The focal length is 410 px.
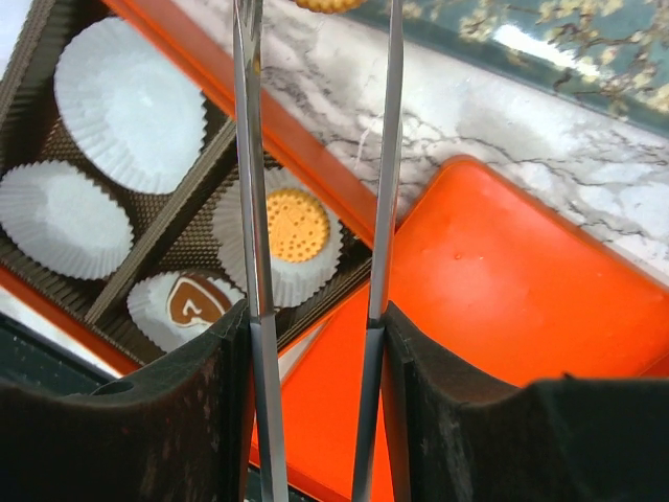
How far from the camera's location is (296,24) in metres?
0.222

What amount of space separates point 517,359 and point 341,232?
0.160 metres

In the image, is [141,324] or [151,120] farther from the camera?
[141,324]

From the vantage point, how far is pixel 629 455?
30 millimetres

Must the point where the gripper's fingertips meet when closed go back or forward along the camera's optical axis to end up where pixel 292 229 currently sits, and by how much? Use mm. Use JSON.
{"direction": "forward", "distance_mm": 109}

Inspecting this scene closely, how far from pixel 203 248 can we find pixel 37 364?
243 millimetres

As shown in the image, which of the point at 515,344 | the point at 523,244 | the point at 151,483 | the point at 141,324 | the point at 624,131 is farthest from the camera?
the point at 141,324

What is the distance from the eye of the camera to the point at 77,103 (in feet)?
0.797

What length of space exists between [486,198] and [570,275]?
7.5 centimetres

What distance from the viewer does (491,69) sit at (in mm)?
199

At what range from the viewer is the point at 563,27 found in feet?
0.649

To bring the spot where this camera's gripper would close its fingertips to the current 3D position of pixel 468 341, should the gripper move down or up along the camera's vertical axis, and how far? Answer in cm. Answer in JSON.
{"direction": "down", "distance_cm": 4.3}

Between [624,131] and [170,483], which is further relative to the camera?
[624,131]

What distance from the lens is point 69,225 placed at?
0.296 meters

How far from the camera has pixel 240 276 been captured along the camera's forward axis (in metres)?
0.264

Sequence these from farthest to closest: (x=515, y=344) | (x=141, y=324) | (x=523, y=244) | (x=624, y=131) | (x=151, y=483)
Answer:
(x=141, y=324), (x=515, y=344), (x=523, y=244), (x=624, y=131), (x=151, y=483)

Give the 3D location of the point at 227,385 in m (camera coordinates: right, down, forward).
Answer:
(-0.027, 0.032, 0.099)

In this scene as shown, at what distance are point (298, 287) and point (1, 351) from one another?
32.1cm

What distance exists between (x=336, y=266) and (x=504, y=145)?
0.120 meters

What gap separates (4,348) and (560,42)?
0.503 meters

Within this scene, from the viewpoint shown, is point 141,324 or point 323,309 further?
point 141,324

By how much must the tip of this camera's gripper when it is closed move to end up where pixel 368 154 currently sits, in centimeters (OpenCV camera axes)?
(2.4, -7.9, 9.8)

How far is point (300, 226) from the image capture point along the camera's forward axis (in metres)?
0.256

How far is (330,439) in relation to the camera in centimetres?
36.0

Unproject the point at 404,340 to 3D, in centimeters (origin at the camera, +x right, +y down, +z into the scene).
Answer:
(1.6, 2.1, 10.2)

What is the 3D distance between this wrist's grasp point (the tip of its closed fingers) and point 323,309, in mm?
100

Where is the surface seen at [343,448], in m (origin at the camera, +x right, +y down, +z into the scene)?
(0.005, 0.172, 0.362)
